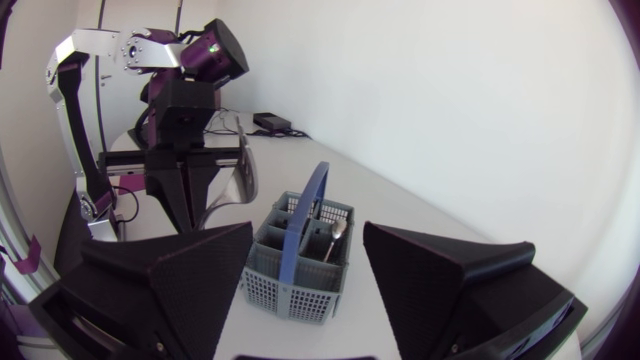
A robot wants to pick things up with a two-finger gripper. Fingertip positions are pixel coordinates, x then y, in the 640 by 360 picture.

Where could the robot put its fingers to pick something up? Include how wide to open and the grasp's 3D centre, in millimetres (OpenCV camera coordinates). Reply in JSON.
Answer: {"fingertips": [[291, 192], [334, 199]], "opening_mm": 66, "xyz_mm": [4, 42, 347]}

